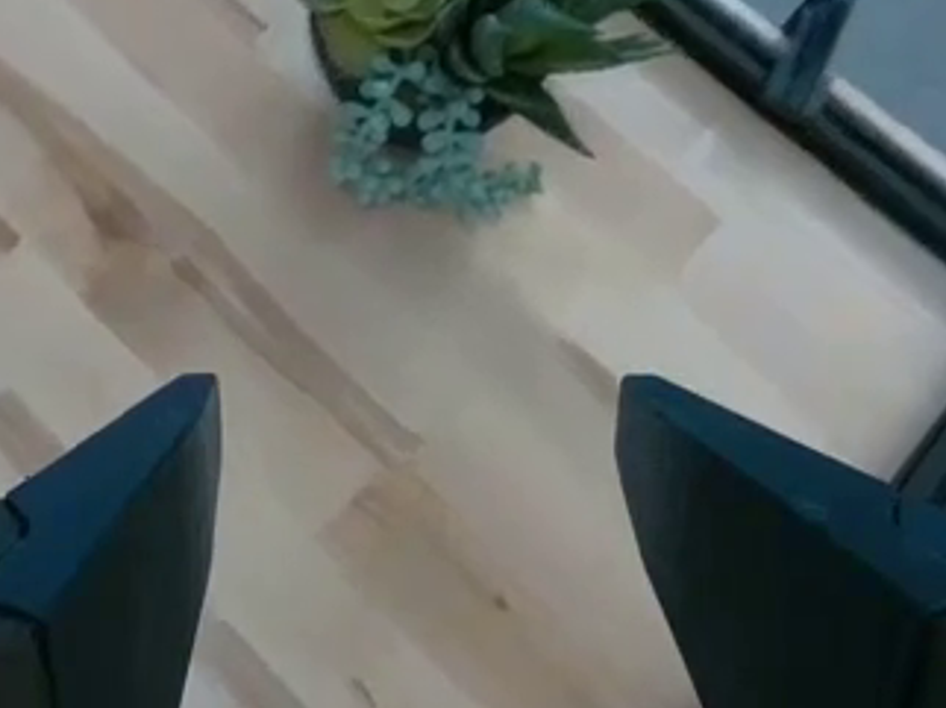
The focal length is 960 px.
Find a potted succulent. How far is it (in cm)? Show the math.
Pixel: (459, 1)
Opposite edges: (324, 73), (660, 41)
Apparent size = √((660 − 324)² + (73 − 41)²) = 338 px
Real size ≈ 12.5 cm
Depth = focal length × real size ÷ apparent size = 960 × 12.5 ÷ 338 = 35.5 cm
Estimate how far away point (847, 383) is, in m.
0.397
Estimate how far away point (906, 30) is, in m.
1.526
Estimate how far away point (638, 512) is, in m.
0.102
